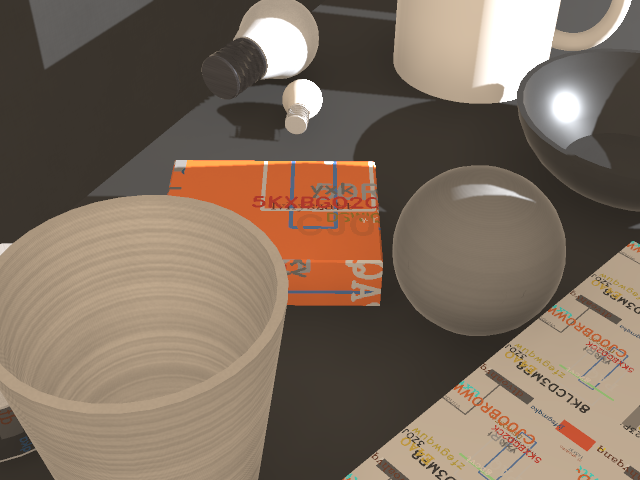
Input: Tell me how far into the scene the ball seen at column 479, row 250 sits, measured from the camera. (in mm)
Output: about 308 mm
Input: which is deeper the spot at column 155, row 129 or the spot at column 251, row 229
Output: the spot at column 155, row 129
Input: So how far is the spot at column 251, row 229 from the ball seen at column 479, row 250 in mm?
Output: about 94 mm
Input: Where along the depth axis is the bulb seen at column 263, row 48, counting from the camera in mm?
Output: about 467 mm
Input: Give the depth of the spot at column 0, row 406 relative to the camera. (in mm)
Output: about 283 mm
